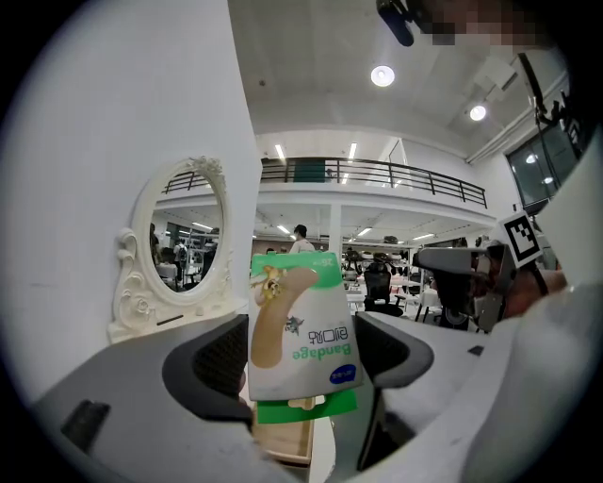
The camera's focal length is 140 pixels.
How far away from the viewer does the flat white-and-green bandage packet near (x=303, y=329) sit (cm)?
9.7
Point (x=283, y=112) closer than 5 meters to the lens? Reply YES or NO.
YES
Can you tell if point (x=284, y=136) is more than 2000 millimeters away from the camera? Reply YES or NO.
YES
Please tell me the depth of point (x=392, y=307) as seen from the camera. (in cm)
197.7
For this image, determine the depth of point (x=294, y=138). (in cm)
414.3
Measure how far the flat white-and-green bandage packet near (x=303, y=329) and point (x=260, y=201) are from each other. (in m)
3.385
